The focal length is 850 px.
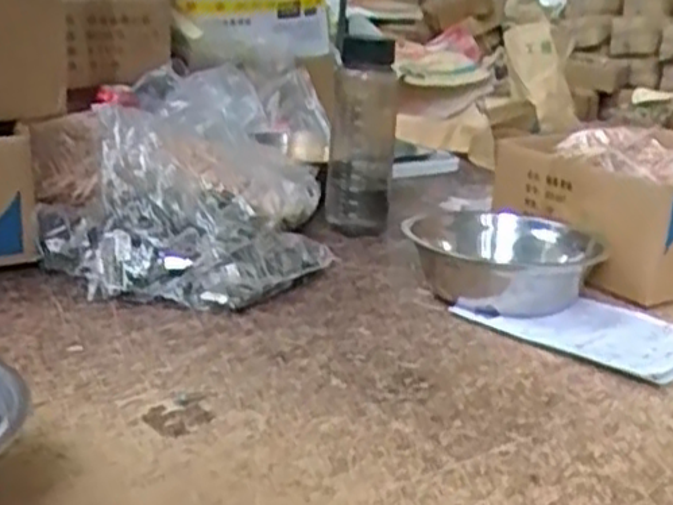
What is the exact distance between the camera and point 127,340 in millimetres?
727

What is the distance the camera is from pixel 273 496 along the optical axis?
1.740 ft

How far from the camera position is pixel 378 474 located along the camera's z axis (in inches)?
22.00

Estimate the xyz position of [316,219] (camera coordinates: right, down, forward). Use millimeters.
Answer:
(-27, -44, 1129)

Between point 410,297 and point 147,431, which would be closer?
point 147,431

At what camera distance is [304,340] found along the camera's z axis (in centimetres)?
75.8

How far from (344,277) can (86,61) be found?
33.78 inches

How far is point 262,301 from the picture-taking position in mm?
834

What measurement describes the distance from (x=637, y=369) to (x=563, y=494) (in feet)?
0.69

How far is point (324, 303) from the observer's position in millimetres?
852

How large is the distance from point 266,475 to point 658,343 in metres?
0.42

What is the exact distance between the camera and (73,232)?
880 millimetres

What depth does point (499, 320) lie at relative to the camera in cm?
81.9

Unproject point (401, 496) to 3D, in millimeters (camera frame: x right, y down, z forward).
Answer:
(41, 154, 538)

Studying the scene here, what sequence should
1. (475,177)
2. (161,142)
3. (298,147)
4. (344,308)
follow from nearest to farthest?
(344,308)
(161,142)
(298,147)
(475,177)

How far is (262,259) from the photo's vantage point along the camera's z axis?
864 millimetres

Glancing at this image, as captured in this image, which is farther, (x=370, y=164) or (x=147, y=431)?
(x=370, y=164)

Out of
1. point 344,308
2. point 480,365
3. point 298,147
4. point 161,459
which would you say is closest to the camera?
point 161,459

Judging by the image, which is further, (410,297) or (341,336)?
(410,297)

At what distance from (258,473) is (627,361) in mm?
360

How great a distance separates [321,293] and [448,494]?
0.36m

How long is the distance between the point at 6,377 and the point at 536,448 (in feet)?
1.18

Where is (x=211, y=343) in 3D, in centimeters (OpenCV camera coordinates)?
(-10.8, 7.8, 73.7)
